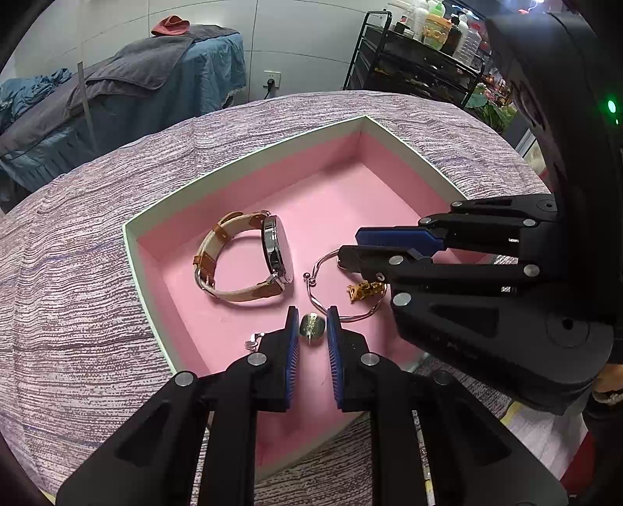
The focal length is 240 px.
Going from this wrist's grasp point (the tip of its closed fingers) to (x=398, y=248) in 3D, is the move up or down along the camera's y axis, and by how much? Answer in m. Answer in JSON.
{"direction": "up", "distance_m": 0.036}

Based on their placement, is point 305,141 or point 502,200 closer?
point 502,200

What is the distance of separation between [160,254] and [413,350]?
0.18m

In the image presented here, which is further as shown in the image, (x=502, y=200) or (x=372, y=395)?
(x=502, y=200)

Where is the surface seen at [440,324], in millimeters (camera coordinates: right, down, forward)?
(42, 24, 66)

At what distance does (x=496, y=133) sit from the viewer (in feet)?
1.09

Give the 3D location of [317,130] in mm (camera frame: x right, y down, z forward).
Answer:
(4, -86, 156)

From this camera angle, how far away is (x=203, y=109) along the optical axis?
577 millimetres

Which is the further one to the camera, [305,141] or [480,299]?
[305,141]

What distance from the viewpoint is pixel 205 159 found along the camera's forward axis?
19.8 centimetres

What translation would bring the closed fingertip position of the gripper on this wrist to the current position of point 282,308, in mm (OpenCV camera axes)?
(-17, 0, 14)

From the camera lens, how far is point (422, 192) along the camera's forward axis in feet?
0.56

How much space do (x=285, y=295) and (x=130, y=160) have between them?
0.23 m

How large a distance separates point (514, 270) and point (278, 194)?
161mm

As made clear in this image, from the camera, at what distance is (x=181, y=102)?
512 millimetres

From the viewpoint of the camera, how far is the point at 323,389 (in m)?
0.12

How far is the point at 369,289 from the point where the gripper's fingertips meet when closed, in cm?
4.4

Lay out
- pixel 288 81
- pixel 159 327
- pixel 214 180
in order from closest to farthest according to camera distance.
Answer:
pixel 159 327 < pixel 214 180 < pixel 288 81

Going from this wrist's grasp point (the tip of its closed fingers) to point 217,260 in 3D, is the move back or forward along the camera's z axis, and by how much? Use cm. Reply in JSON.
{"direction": "forward", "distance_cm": 2.3}

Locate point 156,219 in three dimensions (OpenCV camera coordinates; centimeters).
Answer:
(-9.3, -1.9, 12.2)

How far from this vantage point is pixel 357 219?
0.18m

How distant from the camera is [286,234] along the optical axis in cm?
16.9

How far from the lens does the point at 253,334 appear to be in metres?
0.13

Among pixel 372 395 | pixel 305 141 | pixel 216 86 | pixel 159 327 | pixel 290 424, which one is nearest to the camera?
pixel 372 395

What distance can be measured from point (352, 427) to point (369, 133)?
0.21 meters

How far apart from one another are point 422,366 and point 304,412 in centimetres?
8.0

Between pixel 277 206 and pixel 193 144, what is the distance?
0.13 metres
